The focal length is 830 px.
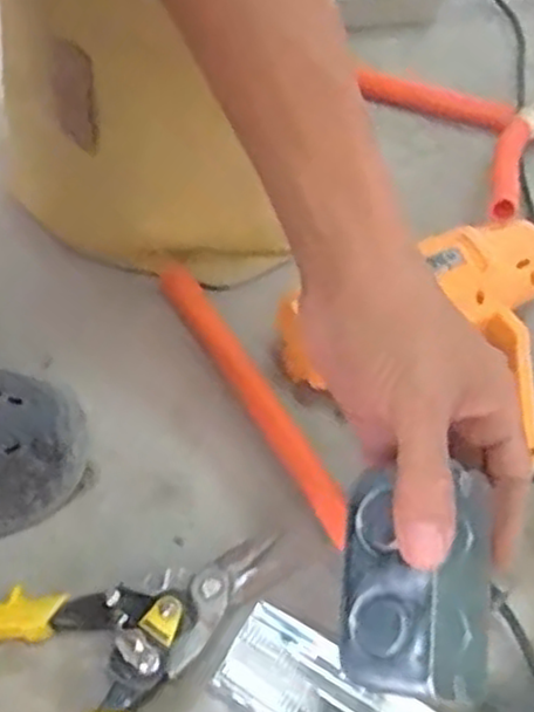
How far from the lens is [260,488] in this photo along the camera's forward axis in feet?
1.698

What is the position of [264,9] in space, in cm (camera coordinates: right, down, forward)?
(-0.1, -12.8, 31.9)

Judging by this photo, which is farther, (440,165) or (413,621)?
(440,165)

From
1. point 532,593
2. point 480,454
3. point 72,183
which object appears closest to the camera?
point 480,454

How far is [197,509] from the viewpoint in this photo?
51.4 centimetres

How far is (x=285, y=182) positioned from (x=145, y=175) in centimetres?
21.6

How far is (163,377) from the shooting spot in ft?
1.897

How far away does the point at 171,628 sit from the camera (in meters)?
0.445

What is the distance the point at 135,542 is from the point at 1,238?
26.5cm

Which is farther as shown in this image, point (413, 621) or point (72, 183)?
point (72, 183)

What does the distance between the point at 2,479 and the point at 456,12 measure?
0.635 m

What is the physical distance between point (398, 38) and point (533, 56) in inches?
5.16

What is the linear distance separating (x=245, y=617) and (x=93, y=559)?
0.102 metres

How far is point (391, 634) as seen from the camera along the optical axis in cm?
33.4

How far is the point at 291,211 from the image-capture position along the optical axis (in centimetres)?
35.8

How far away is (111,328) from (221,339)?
0.274ft

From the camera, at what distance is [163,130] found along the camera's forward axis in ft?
1.711

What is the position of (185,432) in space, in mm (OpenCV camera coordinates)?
(-54, 51, 550)

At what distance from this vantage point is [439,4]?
0.829 metres

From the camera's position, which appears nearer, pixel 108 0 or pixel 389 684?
pixel 389 684

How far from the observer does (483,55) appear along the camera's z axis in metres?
0.816

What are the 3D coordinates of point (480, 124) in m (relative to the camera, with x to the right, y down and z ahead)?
(0.183, -0.197, 0.724)

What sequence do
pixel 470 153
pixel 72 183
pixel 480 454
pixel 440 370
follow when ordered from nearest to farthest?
1. pixel 440 370
2. pixel 480 454
3. pixel 72 183
4. pixel 470 153
